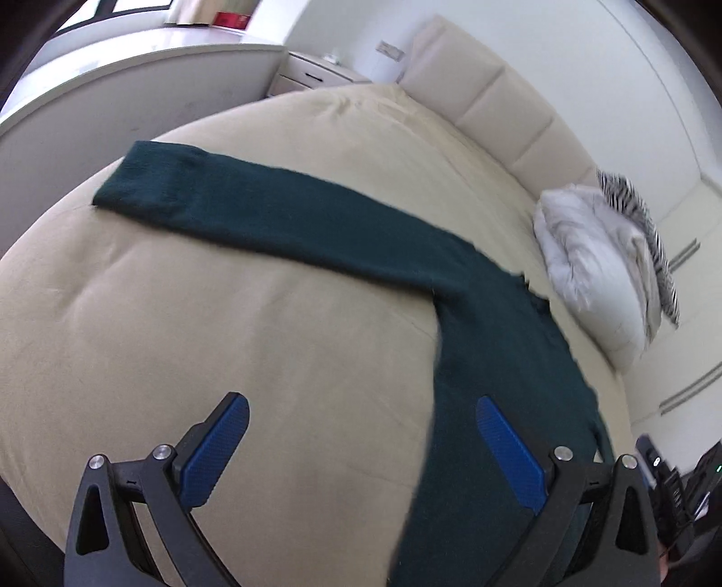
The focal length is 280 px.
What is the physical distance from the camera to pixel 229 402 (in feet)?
0.319

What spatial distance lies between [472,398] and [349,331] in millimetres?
135

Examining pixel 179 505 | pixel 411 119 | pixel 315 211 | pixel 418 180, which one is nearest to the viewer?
pixel 179 505

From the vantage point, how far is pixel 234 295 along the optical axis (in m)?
0.177

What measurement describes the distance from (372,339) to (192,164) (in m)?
0.234

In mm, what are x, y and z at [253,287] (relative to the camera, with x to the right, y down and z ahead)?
(-74, -18, 185)

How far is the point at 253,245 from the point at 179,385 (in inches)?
4.64

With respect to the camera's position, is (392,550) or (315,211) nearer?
(392,550)

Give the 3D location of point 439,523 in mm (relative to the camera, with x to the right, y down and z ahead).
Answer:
(60, 157, 158)

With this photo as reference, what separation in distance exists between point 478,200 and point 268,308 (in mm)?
626

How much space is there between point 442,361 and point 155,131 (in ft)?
4.406

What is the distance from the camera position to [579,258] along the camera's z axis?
0.589m

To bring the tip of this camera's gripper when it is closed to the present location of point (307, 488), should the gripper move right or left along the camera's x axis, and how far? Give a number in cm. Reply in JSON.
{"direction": "left", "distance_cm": 3.0}

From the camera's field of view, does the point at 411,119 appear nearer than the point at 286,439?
No

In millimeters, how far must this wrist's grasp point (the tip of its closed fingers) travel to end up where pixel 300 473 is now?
70

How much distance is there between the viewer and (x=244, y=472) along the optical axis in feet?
0.420

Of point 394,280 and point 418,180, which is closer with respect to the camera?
point 394,280

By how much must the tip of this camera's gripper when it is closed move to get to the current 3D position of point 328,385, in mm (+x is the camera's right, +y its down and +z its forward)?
(-20, 13, 49)

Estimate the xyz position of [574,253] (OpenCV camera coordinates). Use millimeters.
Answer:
(626, -172, 618)

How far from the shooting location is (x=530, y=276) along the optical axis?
0.560m

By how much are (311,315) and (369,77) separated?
6.085 ft

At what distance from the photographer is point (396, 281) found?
0.259m

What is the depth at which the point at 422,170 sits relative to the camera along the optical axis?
0.485 metres

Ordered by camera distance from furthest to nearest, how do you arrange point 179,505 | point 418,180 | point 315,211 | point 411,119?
1. point 411,119
2. point 418,180
3. point 315,211
4. point 179,505

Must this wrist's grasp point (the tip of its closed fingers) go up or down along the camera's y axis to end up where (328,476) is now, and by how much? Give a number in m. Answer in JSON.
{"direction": "down", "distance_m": 0.065}

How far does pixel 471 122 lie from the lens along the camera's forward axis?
1251 millimetres

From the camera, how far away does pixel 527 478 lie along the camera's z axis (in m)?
0.062
